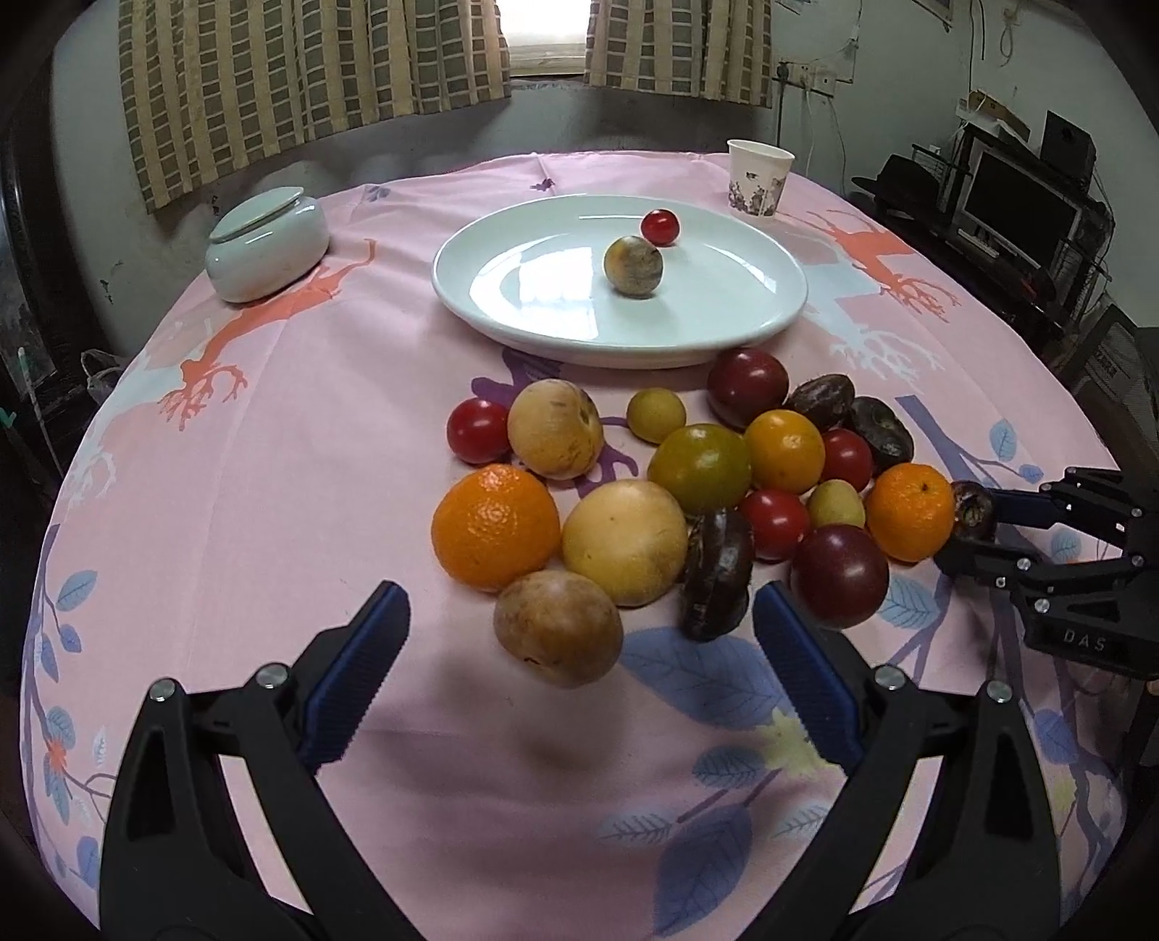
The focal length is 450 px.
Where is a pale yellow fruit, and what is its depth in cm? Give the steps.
Pixel: (553, 420)
Edges: (555, 379), (555, 479)
Size in pixels = 479 - 379 = 100 px
Real size ≈ 4.1 cm
Distance from the camera = focal length · real size / size in pixels = 450 · 4.1 / 100 = 18.4 cm
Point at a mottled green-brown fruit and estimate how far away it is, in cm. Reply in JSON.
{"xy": [557, 622], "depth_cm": 11.9}
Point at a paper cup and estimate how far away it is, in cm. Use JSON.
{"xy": [758, 168], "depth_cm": 34.7}
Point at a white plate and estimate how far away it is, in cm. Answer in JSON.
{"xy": [521, 272], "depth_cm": 30.5}
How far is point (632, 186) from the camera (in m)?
0.439
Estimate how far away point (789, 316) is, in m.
0.217
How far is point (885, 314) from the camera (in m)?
0.287
